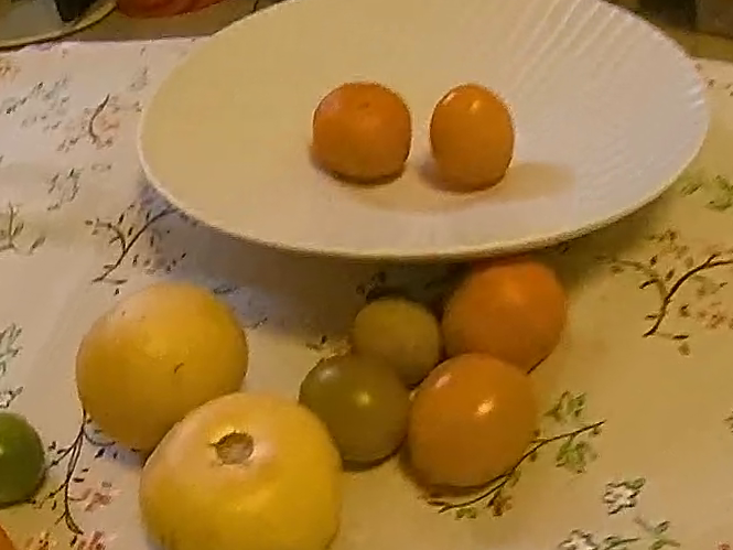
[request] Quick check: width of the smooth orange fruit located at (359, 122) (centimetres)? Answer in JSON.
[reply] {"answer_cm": 3.7}
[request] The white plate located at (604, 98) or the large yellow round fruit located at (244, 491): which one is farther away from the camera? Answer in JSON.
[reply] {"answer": "white plate"}
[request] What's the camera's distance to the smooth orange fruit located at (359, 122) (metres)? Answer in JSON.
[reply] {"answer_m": 0.290}
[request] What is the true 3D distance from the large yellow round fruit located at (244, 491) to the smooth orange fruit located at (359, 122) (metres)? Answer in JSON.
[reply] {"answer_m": 0.159}
